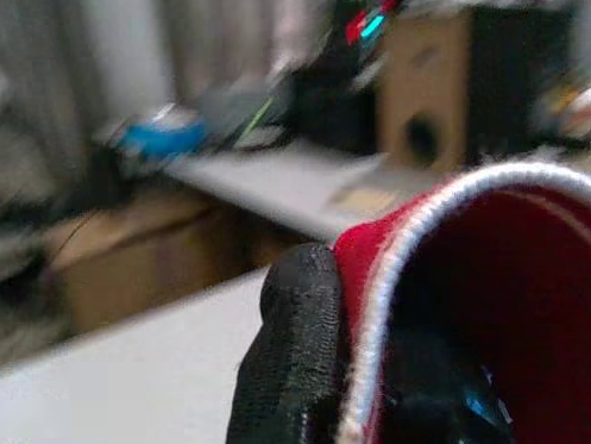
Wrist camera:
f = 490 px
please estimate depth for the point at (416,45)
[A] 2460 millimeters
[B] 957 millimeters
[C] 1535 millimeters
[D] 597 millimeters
B
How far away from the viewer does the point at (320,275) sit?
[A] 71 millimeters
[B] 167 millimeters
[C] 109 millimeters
A
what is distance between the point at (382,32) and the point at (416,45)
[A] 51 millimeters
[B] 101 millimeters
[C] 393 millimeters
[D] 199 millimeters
B
